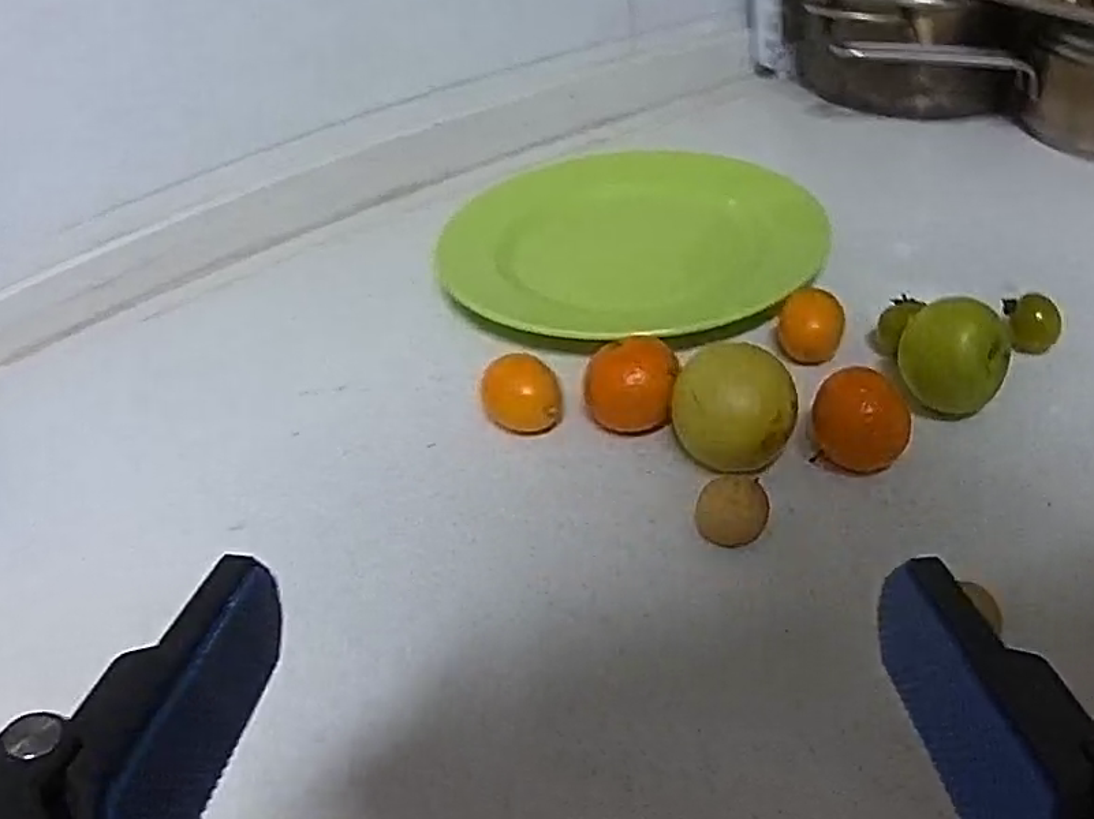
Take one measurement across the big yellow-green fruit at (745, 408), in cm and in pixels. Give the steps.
True span ≈ 4.8 cm
Endpoints: (672, 408), (798, 408)
Span in the image = 798 − 672 = 126 px
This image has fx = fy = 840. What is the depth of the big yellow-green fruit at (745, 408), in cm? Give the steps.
Depth = focal length × true span / span in the image = 840 × 4.8 / 126 = 32.0 cm
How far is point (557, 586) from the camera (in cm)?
28.8
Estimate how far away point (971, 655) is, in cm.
8.2
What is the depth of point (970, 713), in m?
0.08
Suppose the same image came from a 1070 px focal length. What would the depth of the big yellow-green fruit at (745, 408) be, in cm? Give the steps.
Depth = focal length × true span / span in the image = 1070 × 4.8 / 126 = 40.8 cm
